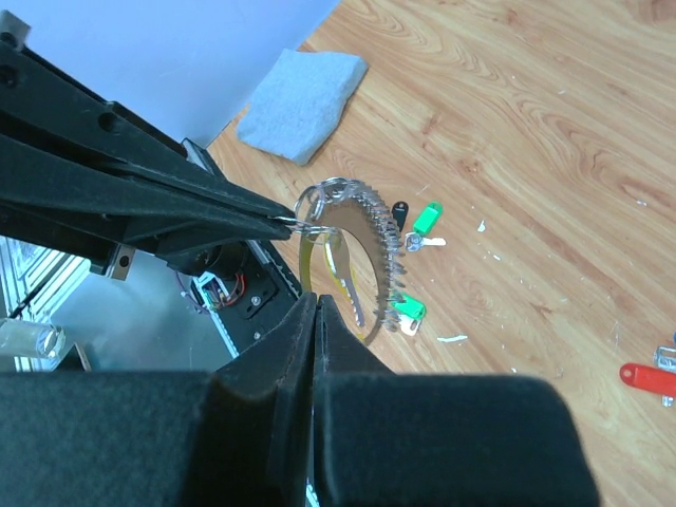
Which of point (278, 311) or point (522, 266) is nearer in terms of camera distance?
point (522, 266)

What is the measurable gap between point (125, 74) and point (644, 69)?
2.387ft

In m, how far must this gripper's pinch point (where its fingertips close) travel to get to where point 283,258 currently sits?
0.475

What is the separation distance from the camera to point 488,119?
20.84 inches

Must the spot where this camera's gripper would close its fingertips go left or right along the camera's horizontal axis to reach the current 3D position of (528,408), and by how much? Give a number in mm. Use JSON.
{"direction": "right", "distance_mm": 22}

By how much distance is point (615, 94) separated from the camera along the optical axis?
46.6 cm

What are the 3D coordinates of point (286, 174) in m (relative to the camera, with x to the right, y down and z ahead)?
(-0.077, -0.122, 0.661)

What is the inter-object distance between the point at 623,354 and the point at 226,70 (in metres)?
0.743

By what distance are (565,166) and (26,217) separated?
19.74 inches

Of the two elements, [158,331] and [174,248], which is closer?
[174,248]

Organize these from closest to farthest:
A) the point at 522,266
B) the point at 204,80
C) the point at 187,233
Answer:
the point at 187,233, the point at 522,266, the point at 204,80

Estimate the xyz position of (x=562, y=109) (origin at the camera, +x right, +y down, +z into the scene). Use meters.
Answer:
(0.274, -0.170, 0.489)

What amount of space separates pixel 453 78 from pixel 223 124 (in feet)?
1.548

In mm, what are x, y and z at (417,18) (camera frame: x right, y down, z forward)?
(128, -360, 631)

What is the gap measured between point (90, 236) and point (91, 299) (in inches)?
28.11

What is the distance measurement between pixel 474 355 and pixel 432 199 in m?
0.201

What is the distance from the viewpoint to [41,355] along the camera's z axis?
0.780 m

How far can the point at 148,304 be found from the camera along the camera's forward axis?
72.3 centimetres

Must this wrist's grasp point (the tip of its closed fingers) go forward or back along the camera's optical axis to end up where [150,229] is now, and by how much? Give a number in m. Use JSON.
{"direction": "forward", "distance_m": 0.038}

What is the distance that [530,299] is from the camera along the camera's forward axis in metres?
0.445

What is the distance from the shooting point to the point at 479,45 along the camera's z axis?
1.861 feet

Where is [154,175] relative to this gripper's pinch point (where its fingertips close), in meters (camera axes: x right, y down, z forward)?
(-0.065, -0.049, 0.012)

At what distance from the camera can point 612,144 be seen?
0.453 meters

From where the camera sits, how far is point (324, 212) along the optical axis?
195 millimetres

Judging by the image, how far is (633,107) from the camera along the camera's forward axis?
454 mm

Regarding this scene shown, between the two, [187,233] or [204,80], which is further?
[204,80]

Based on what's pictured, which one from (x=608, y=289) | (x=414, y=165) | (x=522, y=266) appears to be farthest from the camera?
(x=414, y=165)
